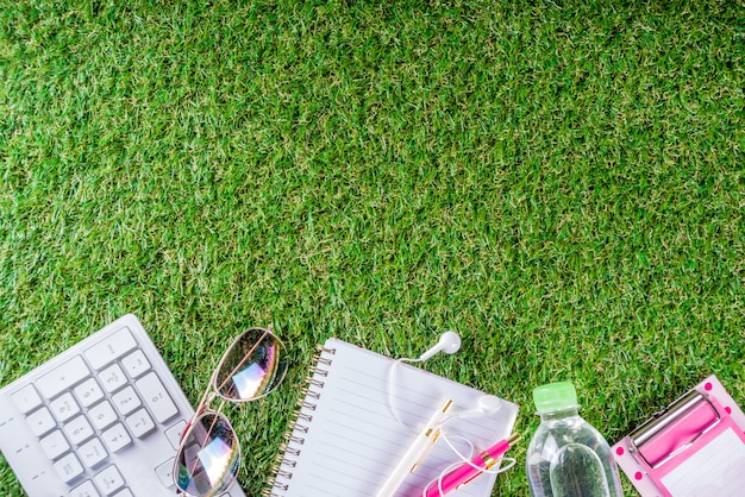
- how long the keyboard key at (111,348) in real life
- Roughly 34 millimetres at its longest.
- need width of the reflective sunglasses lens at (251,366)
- My estimate is 56 millimetres.
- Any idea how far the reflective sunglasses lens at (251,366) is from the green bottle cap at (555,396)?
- My estimate is 212 millimetres.
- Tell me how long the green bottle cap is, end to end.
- Best guess, 30 millimetres.
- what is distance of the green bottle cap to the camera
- Close to 665 millimetres.
